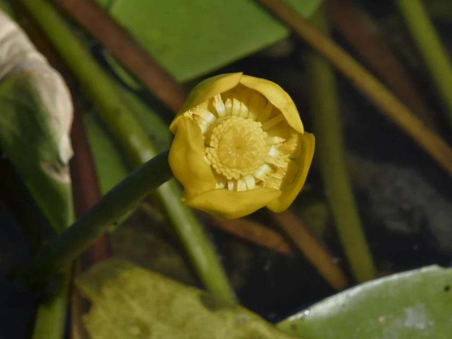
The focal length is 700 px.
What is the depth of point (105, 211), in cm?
13.7
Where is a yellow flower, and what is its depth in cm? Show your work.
Pixel: (239, 147)
Opposite edges: (208, 79), (273, 211)
Size in the image = sqrt((273 - 208)^2 + (211 - 79)^2) = 147 px
Actual size ≈ 2.6 cm
Distance from the camera = focal length * actual size / size in the image = 700 * 2.6 / 147 = 12.4 cm
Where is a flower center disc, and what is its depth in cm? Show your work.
Pixel: (237, 147)
Opposite edges: (223, 175), (250, 118)
Size in the image = sqrt((250 - 223)^2 + (175 - 118)^2) = 63 px
Actual size ≈ 1.1 cm
Distance from the camera = focal length * actual size / size in the image = 700 * 1.1 / 63 = 12.2 cm
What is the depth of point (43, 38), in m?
0.21
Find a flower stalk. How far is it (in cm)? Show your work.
Pixel: (95, 222)
Opposite edges: (22, 283), (167, 154)
Size in the image = sqrt((167 - 22)^2 + (283 - 154)^2) = 194 px
Actual size ≈ 4.0 cm
Distance from the camera = focal length * actual size / size in the image = 700 * 4.0 / 194 = 14.4 cm
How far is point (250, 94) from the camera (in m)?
0.13
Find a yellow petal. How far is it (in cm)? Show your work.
Pixel: (232, 202)
Opposite edges: (186, 204), (280, 193)
Size in the image = sqrt((280 - 186)^2 + (204 - 193)^2) = 95 px
Actual size ≈ 1.6 cm
Distance from the camera = focal length * actual size / size in the image = 700 * 1.6 / 95 = 11.8 cm
